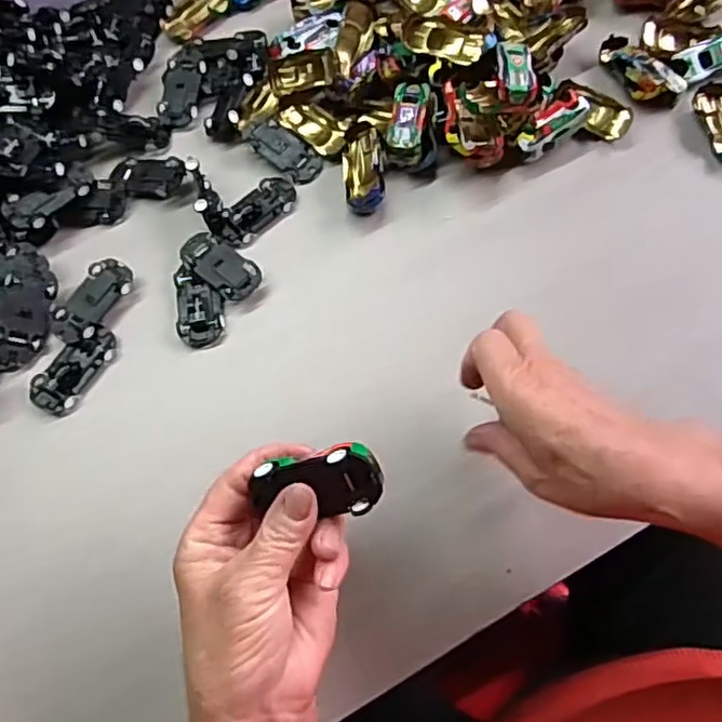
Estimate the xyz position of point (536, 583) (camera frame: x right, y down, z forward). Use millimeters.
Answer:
(104, 129, 394)

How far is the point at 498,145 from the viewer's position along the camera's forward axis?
1.549 ft

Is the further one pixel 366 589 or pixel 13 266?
pixel 13 266

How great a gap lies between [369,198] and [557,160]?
0.15 metres

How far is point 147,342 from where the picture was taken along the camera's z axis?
47.7 centimetres

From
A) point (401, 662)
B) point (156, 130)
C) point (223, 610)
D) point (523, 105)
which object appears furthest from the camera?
point (156, 130)

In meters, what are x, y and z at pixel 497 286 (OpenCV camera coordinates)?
(0.099, -0.054, 0.472)

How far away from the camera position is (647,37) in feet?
1.63

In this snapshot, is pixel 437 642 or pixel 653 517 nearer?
pixel 653 517

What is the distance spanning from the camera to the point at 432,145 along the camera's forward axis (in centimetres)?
48.7

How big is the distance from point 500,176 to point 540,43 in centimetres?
12.1

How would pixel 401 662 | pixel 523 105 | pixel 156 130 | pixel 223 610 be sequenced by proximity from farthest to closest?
pixel 156 130 > pixel 523 105 > pixel 401 662 > pixel 223 610

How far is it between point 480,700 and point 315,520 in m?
0.34

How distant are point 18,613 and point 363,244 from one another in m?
0.31

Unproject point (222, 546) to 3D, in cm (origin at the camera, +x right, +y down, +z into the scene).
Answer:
(-6.4, 8.6, 32.7)

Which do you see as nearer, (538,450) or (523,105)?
(538,450)

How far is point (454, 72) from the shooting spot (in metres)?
0.49

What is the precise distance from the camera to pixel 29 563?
0.43 meters

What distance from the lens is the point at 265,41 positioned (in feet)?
1.81

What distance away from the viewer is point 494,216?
0.48 meters

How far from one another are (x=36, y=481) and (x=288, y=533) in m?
0.22

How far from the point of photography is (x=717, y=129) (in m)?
0.48

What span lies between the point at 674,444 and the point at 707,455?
1.5 cm
